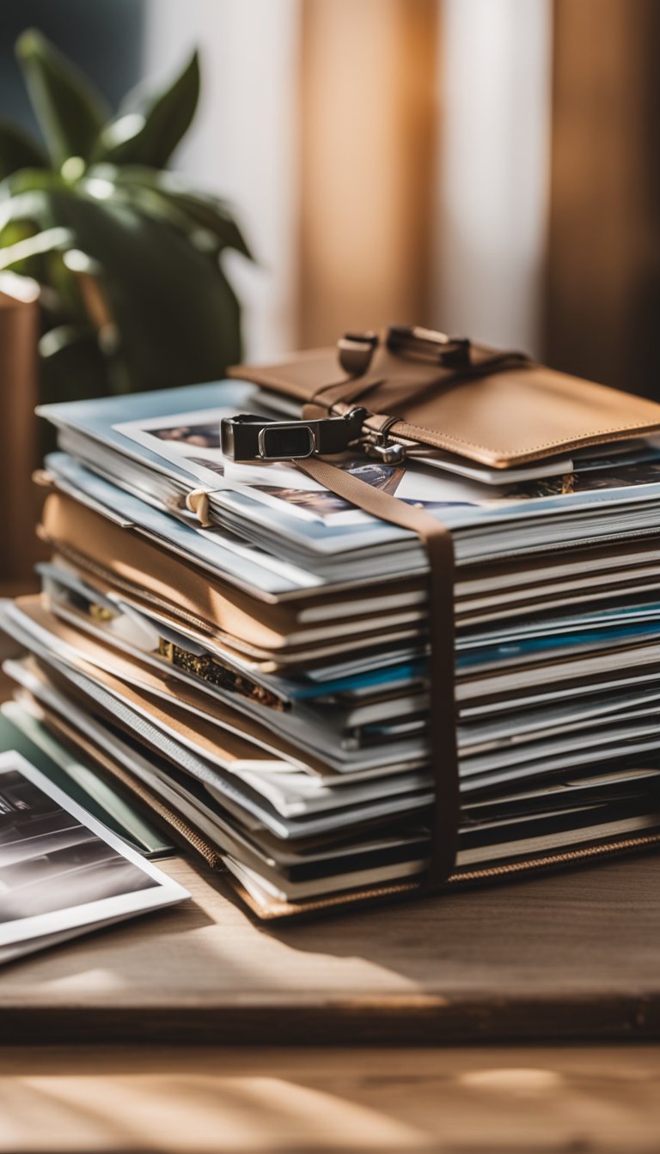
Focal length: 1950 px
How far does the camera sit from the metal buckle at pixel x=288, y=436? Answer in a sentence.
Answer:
From the lens, the metal buckle at pixel x=288, y=436 is about 0.838 m away.
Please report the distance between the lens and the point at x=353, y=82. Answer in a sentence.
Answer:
Seen from the camera, the point at x=353, y=82 lies at a depth of 1.470 m.
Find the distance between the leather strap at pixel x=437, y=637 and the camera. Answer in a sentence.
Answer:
The estimated depth of the leather strap at pixel x=437, y=637 from the camera is 0.768 m.
